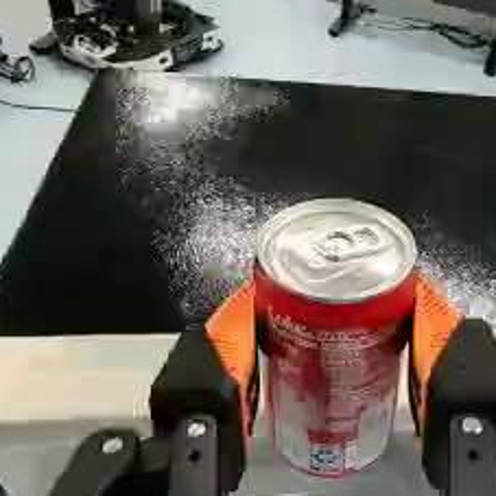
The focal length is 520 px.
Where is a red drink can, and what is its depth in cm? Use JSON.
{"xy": [335, 258], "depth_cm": 17.5}
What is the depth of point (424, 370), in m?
0.146
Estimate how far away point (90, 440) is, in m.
0.124
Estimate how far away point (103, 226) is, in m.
0.360
